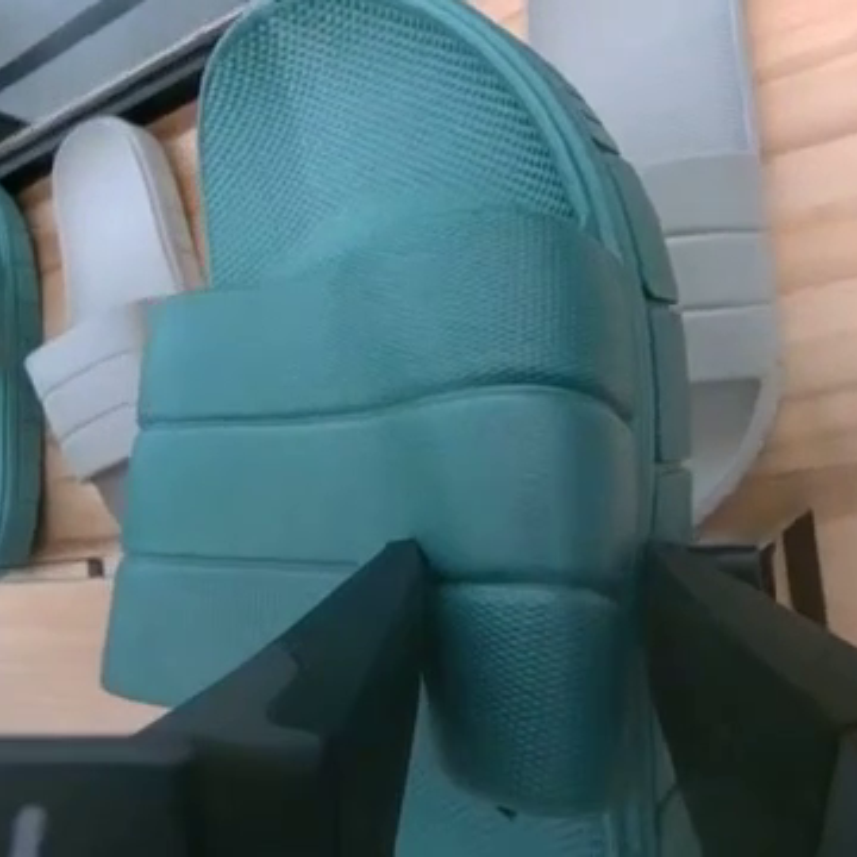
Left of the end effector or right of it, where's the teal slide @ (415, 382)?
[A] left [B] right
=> [A] left
